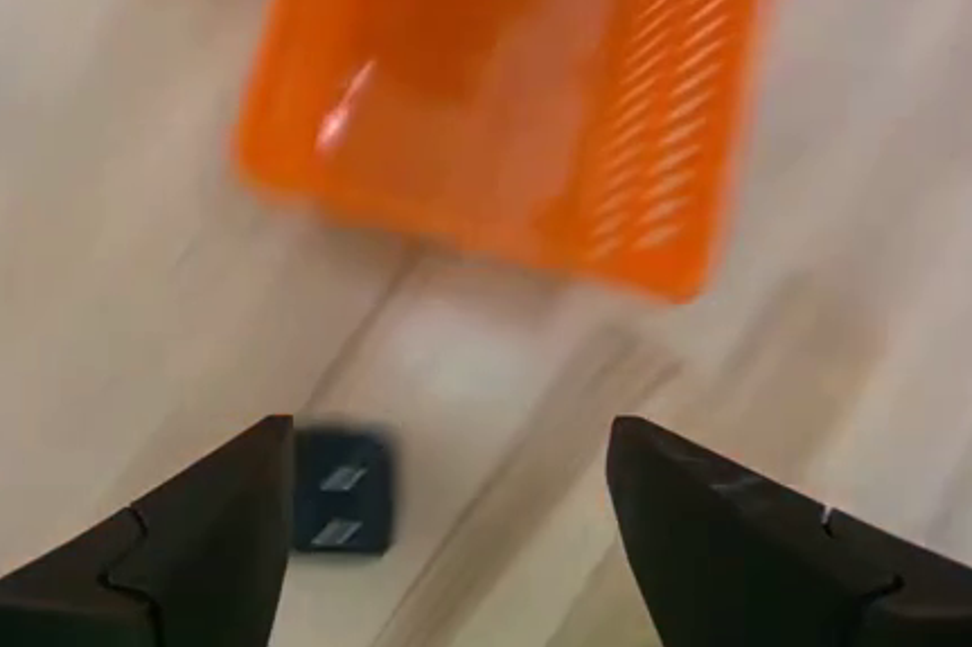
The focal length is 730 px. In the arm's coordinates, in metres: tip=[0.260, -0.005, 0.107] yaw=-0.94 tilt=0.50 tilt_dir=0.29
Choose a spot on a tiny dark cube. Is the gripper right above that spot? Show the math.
Tiny dark cube: at (341, 521)
Going straight down, the gripper lands at: (365, 431)
Offset right in the picture: about -0.007 m
Offset up in the picture: about -0.025 m
Picture right, in the arm's axes = (cos(yaw), sin(yaw)) = (cos(-0.94), sin(-0.94)) = (0.590, -0.808)
Picture up, in the arm's axes = (-sin(yaw), cos(yaw)) = (0.808, 0.590)
Move = offset right * picture right + offset up * picture up = -0.007 * (0.590, -0.808) + (-0.025) * (0.808, 0.590) = (-0.024, -0.009) m
Target = tip + move = (0.260, -0.005) + (-0.024, -0.009) = (0.236, -0.014) m
Length of the move = sqrt((-0.024)^2 + (-0.009)^2) = 0.026 m
Lined up (within 0.02 m)? 0.026 >= 0.02, so no
